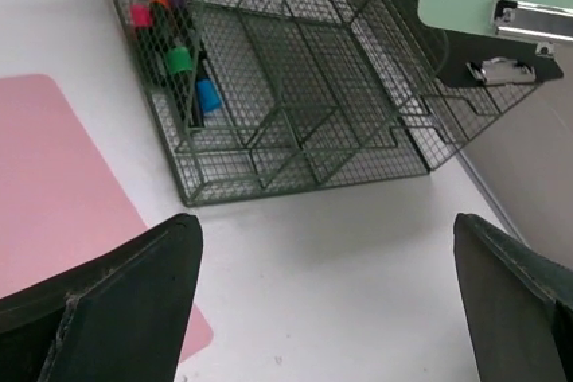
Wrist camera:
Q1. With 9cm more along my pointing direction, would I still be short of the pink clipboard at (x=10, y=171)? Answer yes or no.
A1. yes

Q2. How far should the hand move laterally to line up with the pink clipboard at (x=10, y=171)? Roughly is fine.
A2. left: 11in

